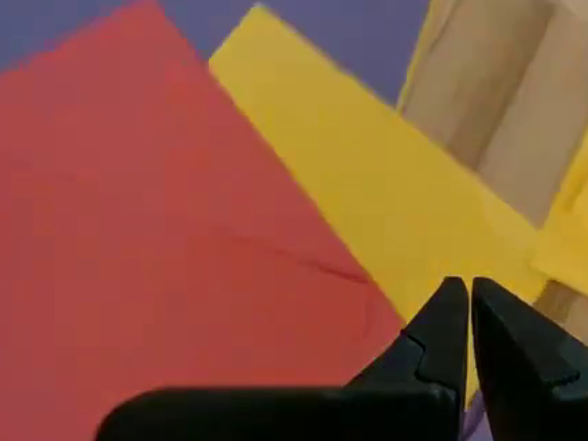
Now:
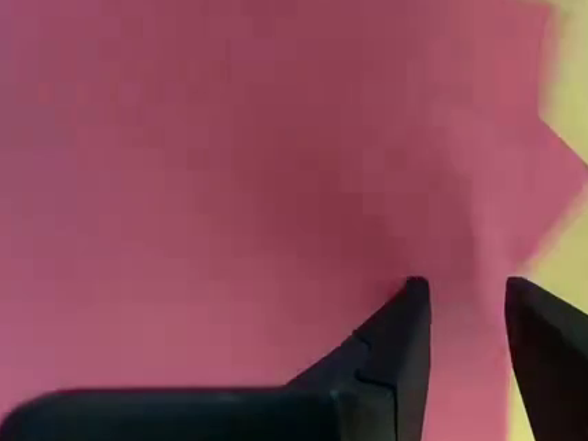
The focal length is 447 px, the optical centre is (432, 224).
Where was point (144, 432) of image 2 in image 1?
on the gripper
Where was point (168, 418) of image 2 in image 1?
on the gripper
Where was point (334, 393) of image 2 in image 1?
on the gripper
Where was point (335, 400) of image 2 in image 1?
on the gripper
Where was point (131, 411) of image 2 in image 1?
on the gripper
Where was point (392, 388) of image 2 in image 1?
on the gripper
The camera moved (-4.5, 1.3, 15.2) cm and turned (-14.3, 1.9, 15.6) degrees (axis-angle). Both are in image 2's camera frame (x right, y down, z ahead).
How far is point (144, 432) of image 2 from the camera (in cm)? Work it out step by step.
Match in image 1: it moves with the camera, so can't triangulate
Estimated depth: about 3.5 cm
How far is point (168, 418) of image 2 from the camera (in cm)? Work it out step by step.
Match in image 1: it moves with the camera, so can't triangulate
Estimated depth: about 3.5 cm
